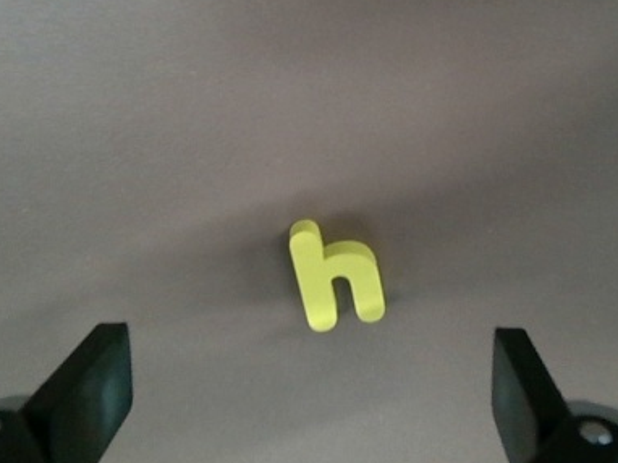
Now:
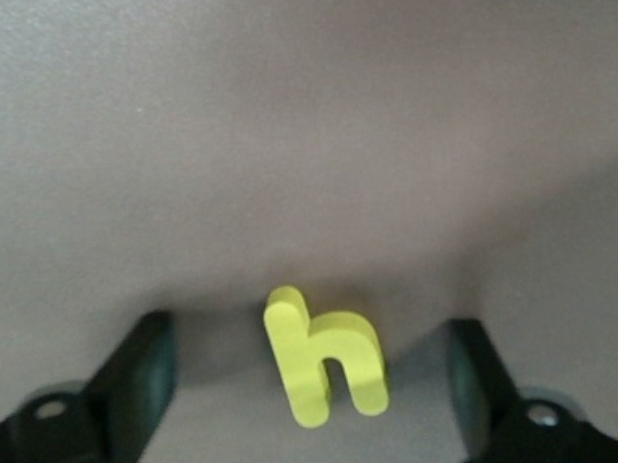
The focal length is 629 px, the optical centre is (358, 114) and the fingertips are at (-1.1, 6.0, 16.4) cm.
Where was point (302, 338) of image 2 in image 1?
[319, 261]
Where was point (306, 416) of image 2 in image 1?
[317, 322]
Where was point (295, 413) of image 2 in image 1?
[310, 318]
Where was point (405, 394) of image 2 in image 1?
[398, 304]
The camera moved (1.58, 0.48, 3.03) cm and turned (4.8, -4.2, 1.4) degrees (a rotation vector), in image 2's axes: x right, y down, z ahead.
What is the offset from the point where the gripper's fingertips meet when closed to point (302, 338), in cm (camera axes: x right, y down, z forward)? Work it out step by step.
Match in image 1: (319, 261)
Lens distortion: small
Corrected for the turn = (319, 261) rotated by (-4.8, 4.2, -1.4) degrees = (369, 318)
Parallax in x = 369 - 302 = 67 px
Pixels from centre = 369 - 358 = 11 px
Depth = (focal length × move right - pixels from centre × move ahead) / parallax = (629 × 1.58 - 11 × 3.03) / 67 = (993.82 - 33.33) / 67 = 960.49 / 67 = 14.3 cm
Right of the camera = (x - centre x) × depth / focal length = (302 - 358) × 14.3 / 629 = -1.3 cm
Down from the camera = (y - centre y) × depth / focal length = (338 - 114) × 14.3 / 629 = 5.1 cm
Offset = (right, down, depth) - fingertips = (-1.3, 5.1, 14.3) - (-1.1, 6.0, 16.4) = (-0.2, -0.9, -2.1) cm
Would closing now pinch that exact spot? maybe
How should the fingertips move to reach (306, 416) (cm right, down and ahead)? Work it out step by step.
Match in image 1: (317, 322)
Lens distortion: small
Corrected for the turn = (317, 322) rotated by (-4.8, 4.2, -1.4) degrees = (369, 382)
Parallax in x = 369 - 306 = 63 px
Pixels from centre = 369 - 358 = 11 px
Depth = (focal length × move right - pixels from centre × move ahead) / parallax = (629 × 1.58 - 11 × 3.03) / 63 = (993.82 - 33.33) / 63 = 960.49 / 63 = 15.2 cm
Right of the camera = (x - centre x) × depth / focal length = (306 - 358) × 15.2 / 629 = -1.3 cm
Down from the camera = (y - centre y) × depth / focal length = (416 - 114) × 15.2 / 629 = 7.3 cm
Offset = (right, down, depth) - fingertips = (-1.3, 7.3, 15.2) - (-1.1, 6.0, 16.4) = (-0.2, 1.3, -1.2) cm
Would closing now pinch that exact spot? maybe
